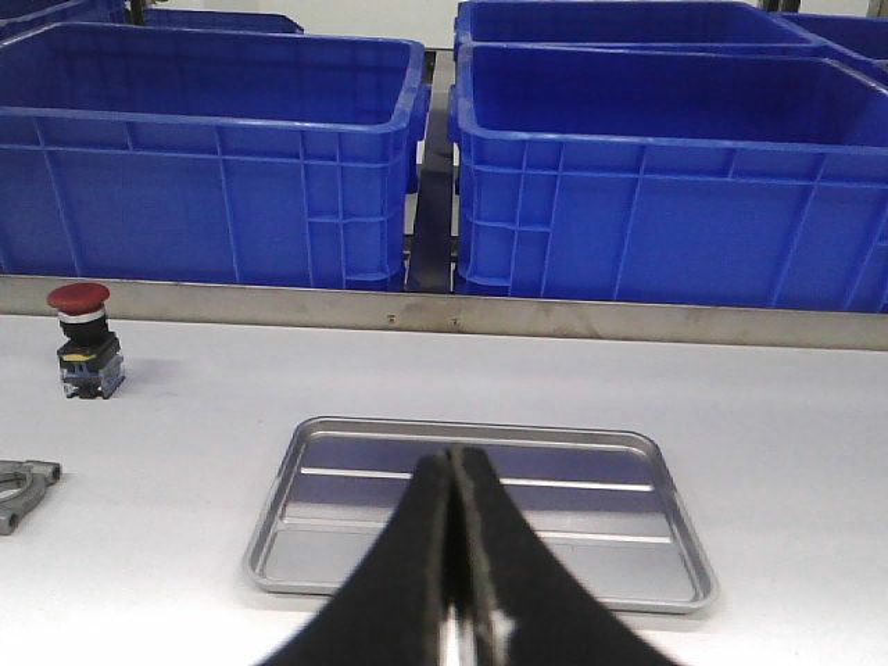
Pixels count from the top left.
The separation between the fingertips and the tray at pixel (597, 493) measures 32 centimetres.
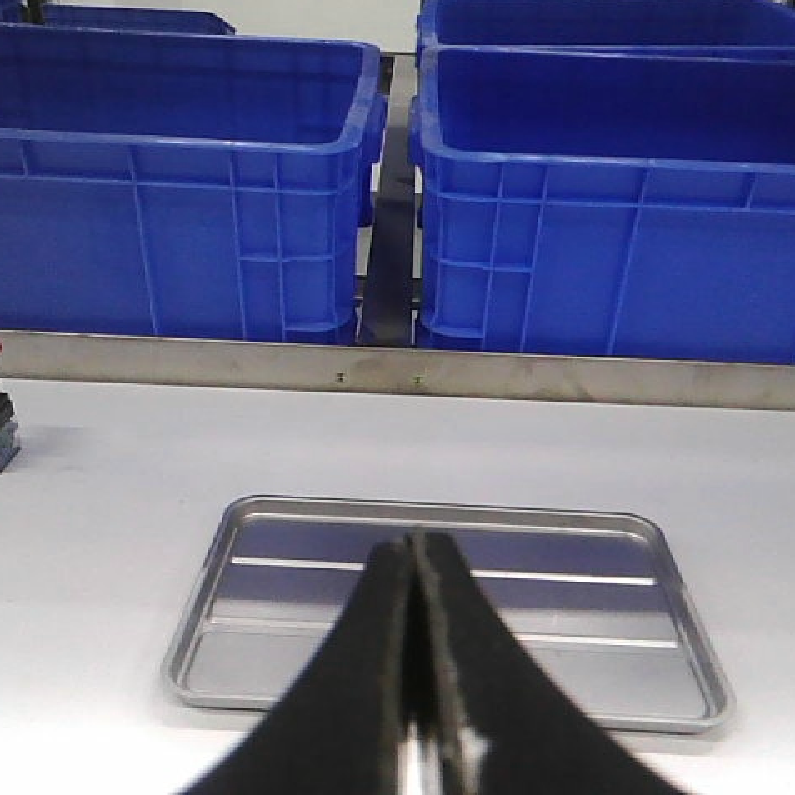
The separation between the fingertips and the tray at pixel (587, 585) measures 32 centimetres.
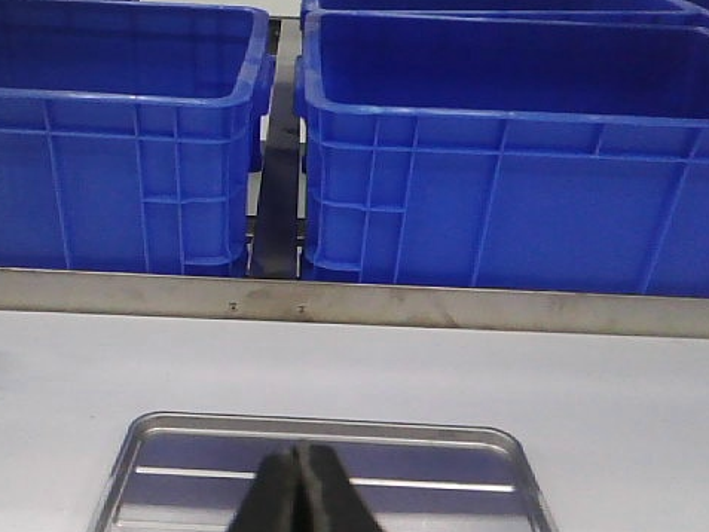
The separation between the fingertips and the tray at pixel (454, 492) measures 32 centimetres.
